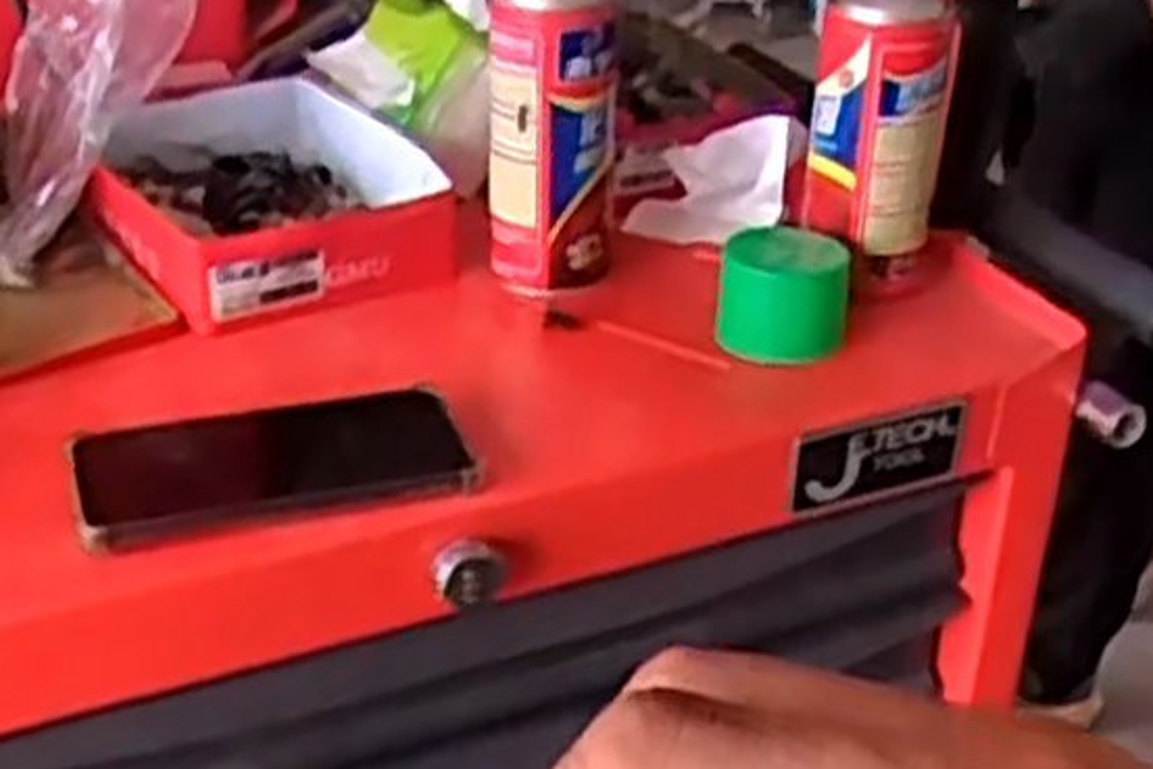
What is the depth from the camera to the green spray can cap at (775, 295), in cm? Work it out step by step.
Edge pixels: (783, 224), (783, 366)
Physical size parallel to the image plane: about 7.0 cm
Size in pixels = 366 - 224 = 142 px
Focal length: about 1640 px
Distance = focal length * physical size / size in pixels = 1640 * 7.0 / 142 = 80.8 cm
